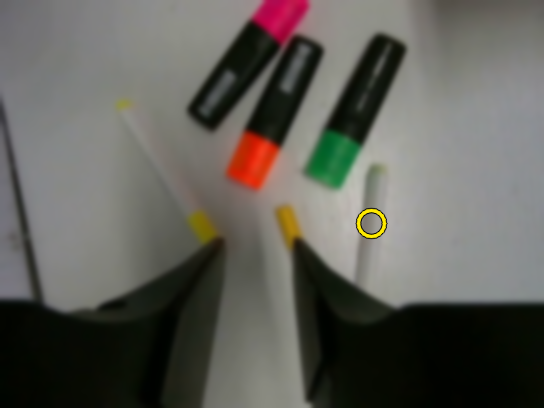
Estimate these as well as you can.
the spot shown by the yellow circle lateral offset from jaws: 7.5 cm to the right
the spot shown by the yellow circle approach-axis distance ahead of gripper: 5.7 cm
